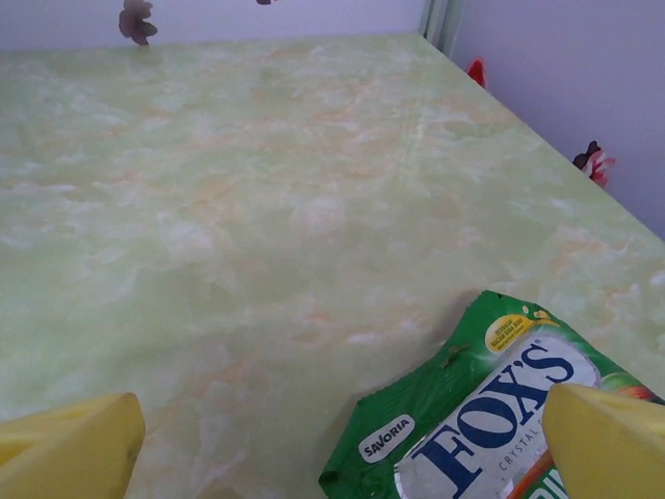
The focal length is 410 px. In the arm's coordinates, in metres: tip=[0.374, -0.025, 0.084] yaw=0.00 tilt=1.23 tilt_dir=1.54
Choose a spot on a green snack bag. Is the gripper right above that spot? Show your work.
Green snack bag: at (488, 416)
Where the gripper would land: (330, 486)
Error right in the picture ~ 0.059 m
Error up in the picture ~ 0.022 m
Picture right, in the arm's axes = (cos(yaw), sin(yaw)) = (cos(0.00), sin(0.00)) = (1.000, 0.000)
Picture up, in the arm's axes = (-sin(yaw), cos(yaw)) = (0.000, 1.000)
Move = error right * picture right + error up * picture up = 0.059 * (1.000, 0.000) + 0.022 * (0.000, 1.000) = (0.059, 0.022) m
New position = tip + move = (0.374, -0.025) + (0.059, 0.022) = (0.433, -0.003) m
Distance to move = sqrt(0.059**2 + 0.022**2) = 0.063 m
Lined up (within 0.02 m)? 0.063 >= 0.02, so no
